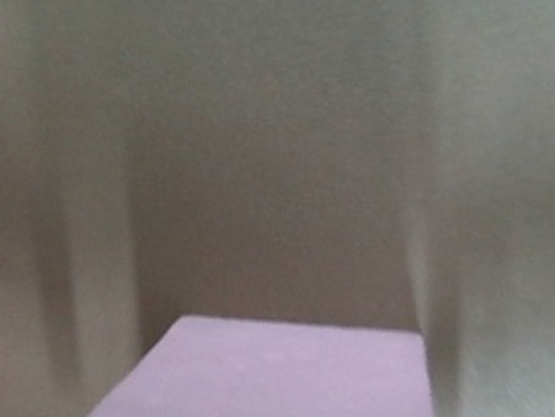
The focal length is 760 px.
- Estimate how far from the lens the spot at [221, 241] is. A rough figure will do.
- 18 cm or so.
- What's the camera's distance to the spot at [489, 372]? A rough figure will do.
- 18 cm, roughly.
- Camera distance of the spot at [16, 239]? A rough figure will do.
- The camera is 19 cm from the spot at [16, 239].
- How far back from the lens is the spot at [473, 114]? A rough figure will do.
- 17 cm or so.
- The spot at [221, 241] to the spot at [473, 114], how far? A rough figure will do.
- Roughly 7 cm in a straight line.
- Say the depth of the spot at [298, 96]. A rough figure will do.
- Estimated at 18 cm.
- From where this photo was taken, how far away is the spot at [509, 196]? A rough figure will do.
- About 17 cm from the camera.
